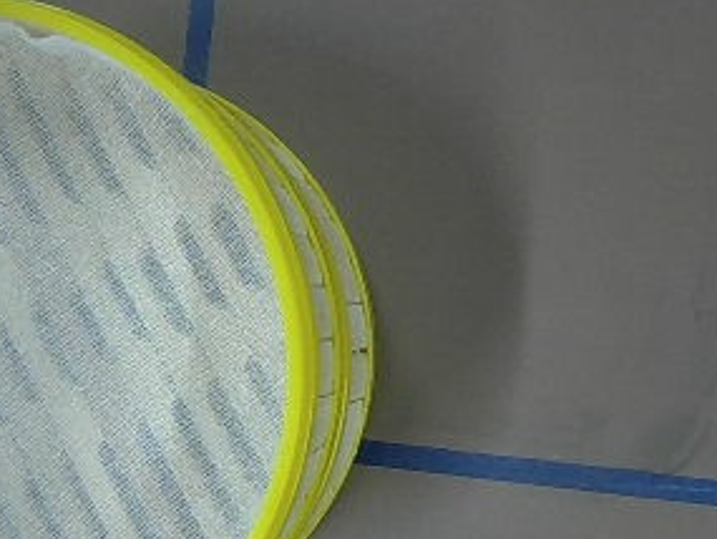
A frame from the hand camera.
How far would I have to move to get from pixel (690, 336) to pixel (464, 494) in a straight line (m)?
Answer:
That's roughly 0.108m.
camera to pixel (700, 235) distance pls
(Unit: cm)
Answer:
Its depth is about 43.9cm.
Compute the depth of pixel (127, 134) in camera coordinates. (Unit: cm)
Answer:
The camera is 38.2cm from pixel (127, 134).
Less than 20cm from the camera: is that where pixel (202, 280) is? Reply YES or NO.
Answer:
NO
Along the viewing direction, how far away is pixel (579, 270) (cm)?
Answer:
Close to 44.6cm.
